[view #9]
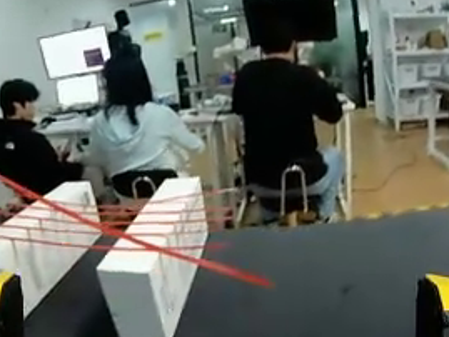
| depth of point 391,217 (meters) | 0.60 |
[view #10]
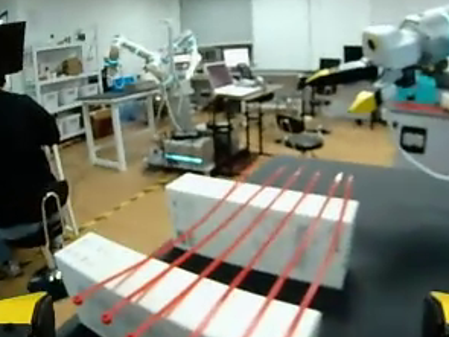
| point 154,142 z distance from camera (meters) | 4.19 |
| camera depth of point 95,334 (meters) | 0.34 |
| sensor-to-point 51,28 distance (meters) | 4.04 |
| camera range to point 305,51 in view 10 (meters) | 5.23 |
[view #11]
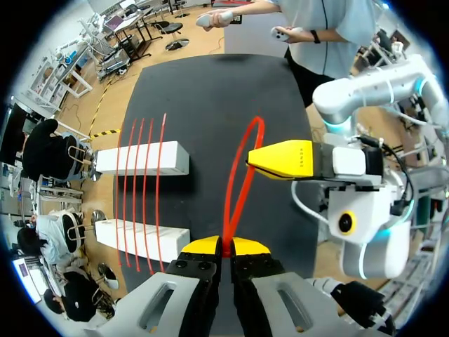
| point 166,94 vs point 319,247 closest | point 166,94 |
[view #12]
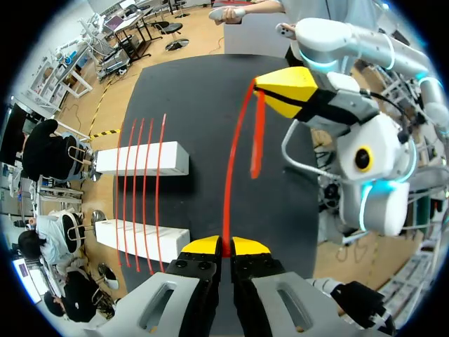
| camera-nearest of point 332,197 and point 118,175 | point 118,175 |
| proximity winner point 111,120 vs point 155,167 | point 155,167 |
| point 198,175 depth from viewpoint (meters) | 0.42 |
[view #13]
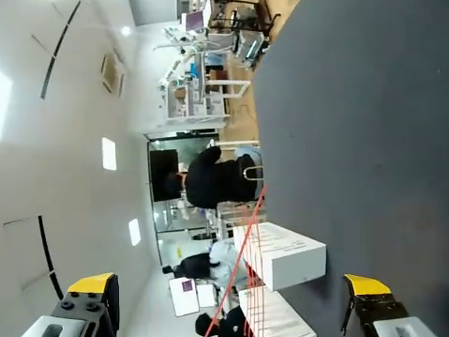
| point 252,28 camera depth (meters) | 1.98 |
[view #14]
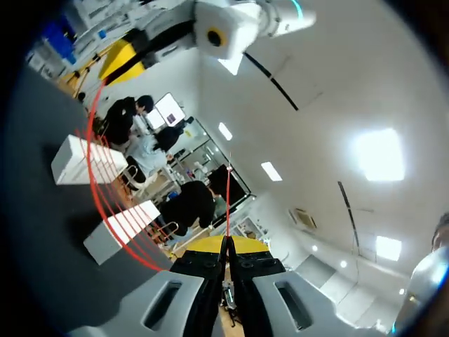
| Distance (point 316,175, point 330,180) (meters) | 0.32 |
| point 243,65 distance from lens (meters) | 2.01 |
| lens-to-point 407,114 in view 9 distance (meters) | 4.25 |
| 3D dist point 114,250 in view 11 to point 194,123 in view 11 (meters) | 1.65 |
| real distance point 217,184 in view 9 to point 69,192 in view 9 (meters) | 1.67 |
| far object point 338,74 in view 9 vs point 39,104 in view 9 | point 338,74 in view 9 |
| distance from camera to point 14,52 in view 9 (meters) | 2.99 |
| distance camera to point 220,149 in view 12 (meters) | 0.43 |
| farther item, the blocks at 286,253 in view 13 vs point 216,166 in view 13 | point 216,166 in view 13 |
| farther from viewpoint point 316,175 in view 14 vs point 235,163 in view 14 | point 235,163 in view 14 |
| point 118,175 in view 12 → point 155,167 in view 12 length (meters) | 0.23 |
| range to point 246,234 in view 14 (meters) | 4.58 |
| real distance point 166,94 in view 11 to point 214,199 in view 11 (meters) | 0.42 |
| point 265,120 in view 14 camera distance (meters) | 2.66 |
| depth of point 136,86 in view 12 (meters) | 0.49 |
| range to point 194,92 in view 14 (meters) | 4.20 |
